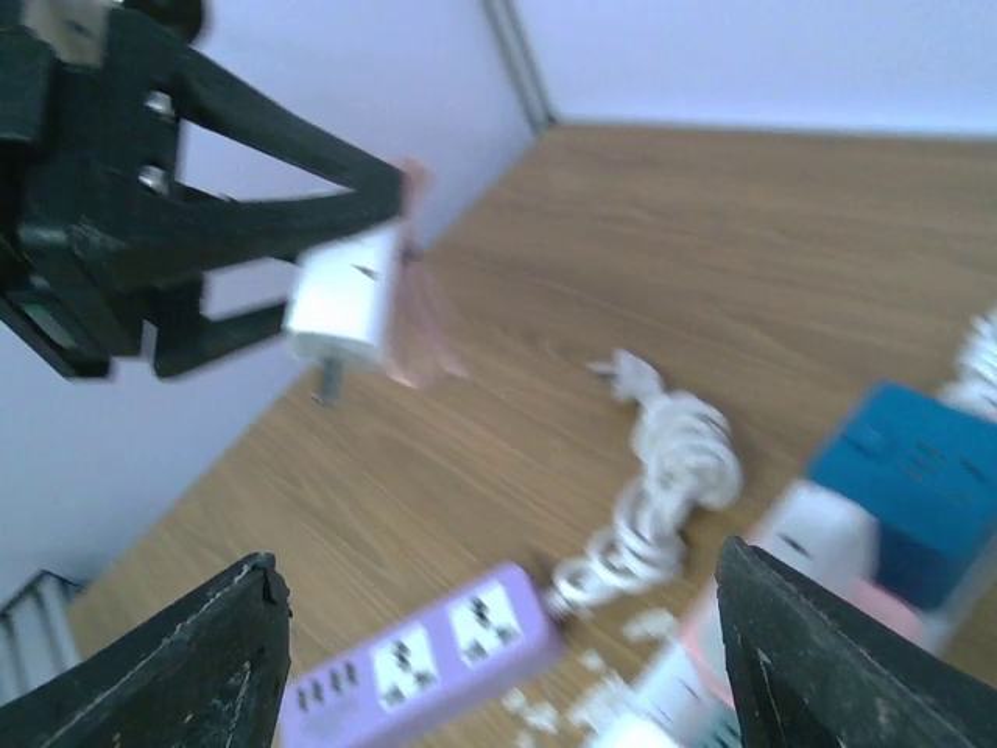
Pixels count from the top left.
Input: Quick one, camera's view: which side of the plug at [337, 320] is closer to the gripper, right or left?
Output: Right.
Input: To drag the plug away from the purple power strip, should I pull it rightward in the picture?
Output: No.
Input: Would it be incorrect to say the plug sits farther from the lens than the purple power strip?
Output: Yes.
Input: If you crop this photo a little at a time from the bottom edge, which of the plug or the purple power strip gets cut off first?
Output: The purple power strip.
